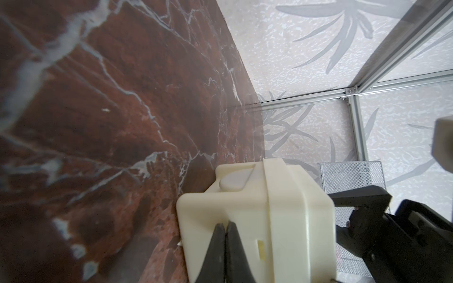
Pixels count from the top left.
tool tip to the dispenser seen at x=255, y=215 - 2 centimetres.
